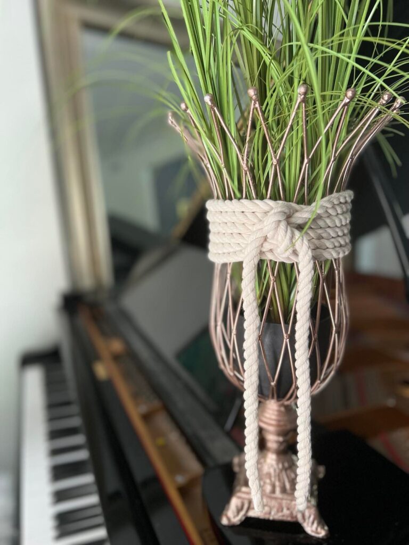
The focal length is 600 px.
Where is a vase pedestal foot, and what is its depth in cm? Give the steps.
Pixel: (276, 477)
Opposite edges: (271, 401), (278, 520)
Apparent size = sqrt((278 - 271)^2 + (520 - 401)^2) = 119 px
Real size ≈ 11.5 cm
Distance = focal length * real size / apparent size = 600 * 11.5 / 119 = 58.0 cm
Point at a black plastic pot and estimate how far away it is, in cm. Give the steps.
Pixel: (275, 352)
Opposite edges: (259, 367), (331, 325)
Apparent size = sqrt((331 - 259)^2 + (367 - 325)^2) = 83 px
Real size ≈ 7.7 cm
Distance = focal length * real size / apparent size = 600 * 7.7 / 83 = 55.7 cm
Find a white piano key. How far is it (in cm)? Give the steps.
Pixel: (81, 525)
Opposite edges: (55, 531), (104, 520)
Apparent size = sqrt((104 - 55)^2 + (531 - 520)^2) = 50 px
Real size ≈ 6.9 cm
Distance = focal length * real size / apparent size = 600 * 6.9 / 50 = 82.8 cm
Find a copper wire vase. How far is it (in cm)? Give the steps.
Pixel: (283, 325)
Opposite edges: (273, 519), (302, 84)
Apparent size = sqrt((302 - 273)^2 + (519 - 84)^2) = 436 px
Real size ≈ 40.6 cm
Distance = focal length * real size / apparent size = 600 * 40.6 / 436 = 55.9 cm
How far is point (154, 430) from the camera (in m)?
0.807
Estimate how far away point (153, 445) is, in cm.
76.2
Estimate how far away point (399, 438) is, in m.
0.758
